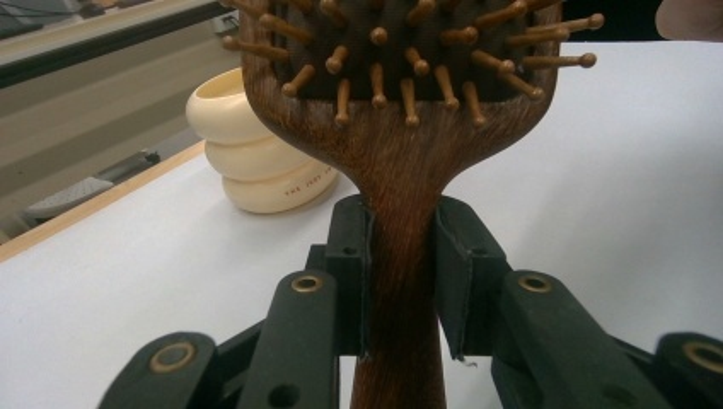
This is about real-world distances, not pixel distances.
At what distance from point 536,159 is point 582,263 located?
0.11 metres

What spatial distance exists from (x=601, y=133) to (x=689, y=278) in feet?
0.51

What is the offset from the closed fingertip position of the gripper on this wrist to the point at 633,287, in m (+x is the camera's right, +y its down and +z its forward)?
(0.128, 0.035, 0.073)

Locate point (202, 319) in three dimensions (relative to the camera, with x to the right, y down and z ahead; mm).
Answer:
(-100, 72, 230)

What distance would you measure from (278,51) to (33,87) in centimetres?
139.4

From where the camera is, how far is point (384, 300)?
0.08m

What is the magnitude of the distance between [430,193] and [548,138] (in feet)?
0.91

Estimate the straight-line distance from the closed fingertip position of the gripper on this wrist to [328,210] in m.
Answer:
0.18

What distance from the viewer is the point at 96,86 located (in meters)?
1.17

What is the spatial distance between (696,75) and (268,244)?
1.360 feet

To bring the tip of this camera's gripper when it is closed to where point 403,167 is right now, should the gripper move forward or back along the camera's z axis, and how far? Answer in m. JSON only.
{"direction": "back", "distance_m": 0.036}

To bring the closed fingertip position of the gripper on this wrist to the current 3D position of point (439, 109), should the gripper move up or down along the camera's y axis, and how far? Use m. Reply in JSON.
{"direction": "up", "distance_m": 0.027}

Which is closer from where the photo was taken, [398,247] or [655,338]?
[398,247]

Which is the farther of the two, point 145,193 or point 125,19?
point 125,19

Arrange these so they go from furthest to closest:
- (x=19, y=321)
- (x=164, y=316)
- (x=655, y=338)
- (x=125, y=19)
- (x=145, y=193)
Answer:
(x=125, y=19) > (x=145, y=193) > (x=19, y=321) > (x=164, y=316) > (x=655, y=338)

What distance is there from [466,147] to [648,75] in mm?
404

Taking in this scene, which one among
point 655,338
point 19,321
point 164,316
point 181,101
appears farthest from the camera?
point 181,101

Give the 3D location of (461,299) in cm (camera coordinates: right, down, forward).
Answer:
(1.8, 1.7, 6.8)

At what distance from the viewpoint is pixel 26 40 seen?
1044 millimetres

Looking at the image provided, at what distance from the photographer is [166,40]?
126.6cm

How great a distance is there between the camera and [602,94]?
0.35m

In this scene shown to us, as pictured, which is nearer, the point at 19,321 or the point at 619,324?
the point at 619,324

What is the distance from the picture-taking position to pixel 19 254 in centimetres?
33.9

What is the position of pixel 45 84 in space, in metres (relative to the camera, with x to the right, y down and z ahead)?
(-0.930, -0.353, 1.076)

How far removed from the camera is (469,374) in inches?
6.68

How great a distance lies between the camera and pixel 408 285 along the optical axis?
3.13 inches

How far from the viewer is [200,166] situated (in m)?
0.41
